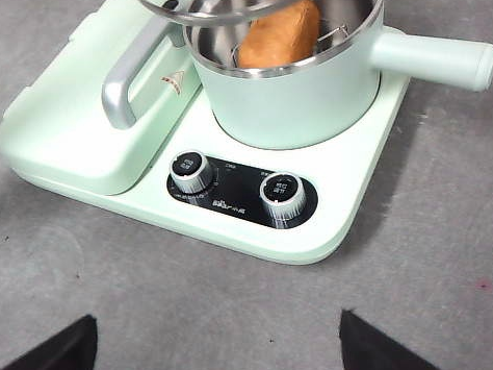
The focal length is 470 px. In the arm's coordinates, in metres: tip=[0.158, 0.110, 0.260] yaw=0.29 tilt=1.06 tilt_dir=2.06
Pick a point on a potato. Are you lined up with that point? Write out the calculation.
Potato: at (281, 38)
Spot straight below the gripper: below the picture
Offset right in the picture ≈ 0.017 m
Offset up in the picture ≈ 0.273 m
Picture right, in the arm's axes = (cos(yaw), sin(yaw)) = (cos(0.29), sin(0.29)) = (0.958, 0.286)
Picture up, in the arm's axes = (-sin(yaw), cos(yaw)) = (-0.286, 0.958)
Move = offset right * picture right + offset up * picture up = 0.017 * (0.958, 0.286) + 0.273 * (-0.286, 0.958) = (-0.062, 0.266) m
Goal = tip + move = (0.158, 0.110) + (-0.062, 0.266) = (0.096, 0.376) m
Length of the move = sqrt((-0.062)^2 + 0.266^2) = 0.273 m
Lined up (within 0.02 m)? 0.273 >= 0.02, so no
